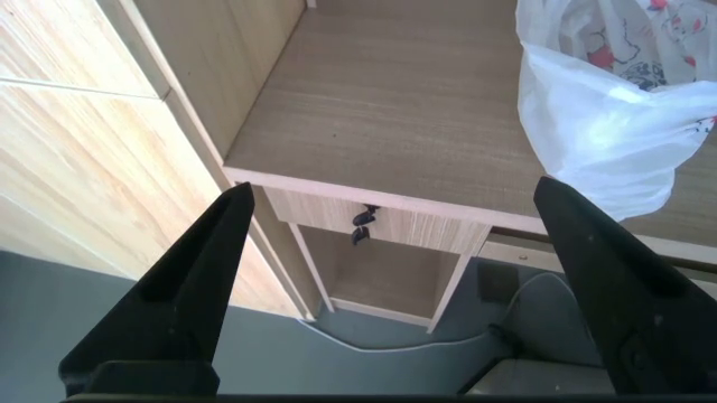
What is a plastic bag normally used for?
It is normally used for carrying or holding things, such as shopping.
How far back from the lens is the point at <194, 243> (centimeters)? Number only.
9.6
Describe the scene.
A wooden desk or counter with a white plastic bag on it is seen from above, between two black gripper fingers. Below the surface are a drawer with keys hanging from it and an open compartment, and a pale cable runs across the grey floor. Light wooden panels stand on the left.
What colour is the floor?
The floor is grey.
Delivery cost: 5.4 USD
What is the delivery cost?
5.4 USD
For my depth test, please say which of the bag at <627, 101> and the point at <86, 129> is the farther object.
point at <86, 129>
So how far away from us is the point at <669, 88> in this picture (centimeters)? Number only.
24.1
